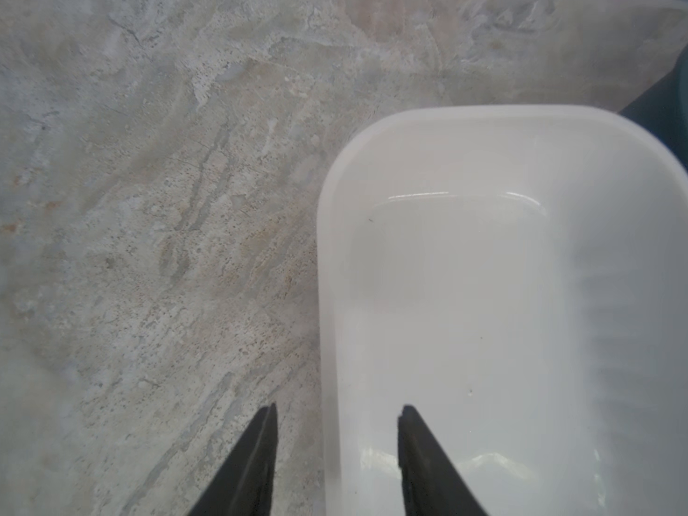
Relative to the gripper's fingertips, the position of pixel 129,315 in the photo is higher.
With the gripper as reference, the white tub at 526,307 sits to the right.
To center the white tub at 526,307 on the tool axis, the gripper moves 11.0 cm right and 2.4 cm down.
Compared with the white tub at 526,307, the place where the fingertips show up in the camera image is lower.
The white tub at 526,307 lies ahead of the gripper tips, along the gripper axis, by 8.3 cm.
